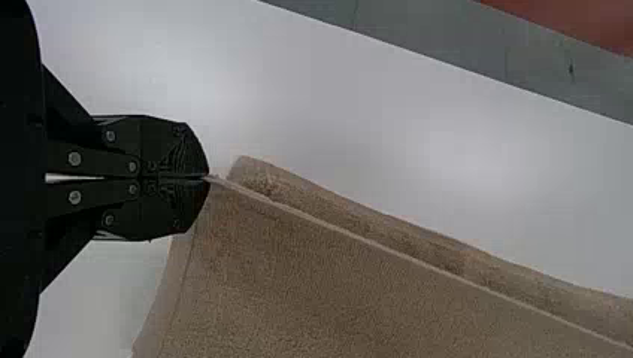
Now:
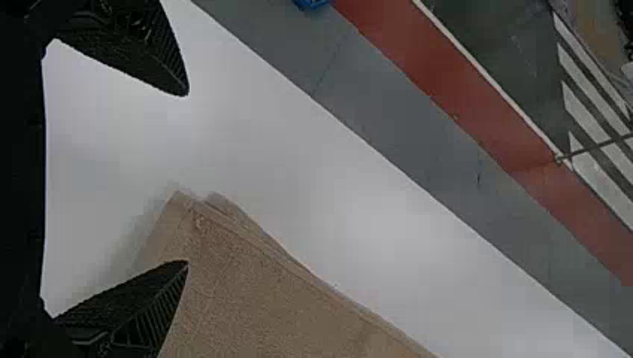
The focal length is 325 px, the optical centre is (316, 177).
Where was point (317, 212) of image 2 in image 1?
[357, 133]
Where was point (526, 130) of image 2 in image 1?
out of view
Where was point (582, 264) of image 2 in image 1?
out of view
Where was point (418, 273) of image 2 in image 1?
[503, 168]
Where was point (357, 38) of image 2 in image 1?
out of view
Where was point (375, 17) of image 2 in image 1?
out of view
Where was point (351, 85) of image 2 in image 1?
[387, 26]
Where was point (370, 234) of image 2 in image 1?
[429, 140]
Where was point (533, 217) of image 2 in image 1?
out of view
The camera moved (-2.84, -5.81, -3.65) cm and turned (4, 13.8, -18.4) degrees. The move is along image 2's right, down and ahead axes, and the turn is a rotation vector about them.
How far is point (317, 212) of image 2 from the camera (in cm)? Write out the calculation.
In image 1: (357, 133)
Lens distortion: small
Corrected for the turn = (357, 133) rotated by (-4, -13.8, 18.4) degrees = (288, 158)
Shift in y = 158 - 212 = -54 px
Pixels from centre = 158 - 177 = -19 px
Depth = (focal length * move down - pixels from centre * move ahead) / shift = (325 * (-5.81) - (-19) * (-3.65)) / (-54) = (-1888.25 - 69.35) / (-54) = -1957.6 / (-54) = 36.3 cm
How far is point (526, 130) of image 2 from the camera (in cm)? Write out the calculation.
In image 1: out of view, so can't triangulate
Depth by eye ≈ 286.2 cm
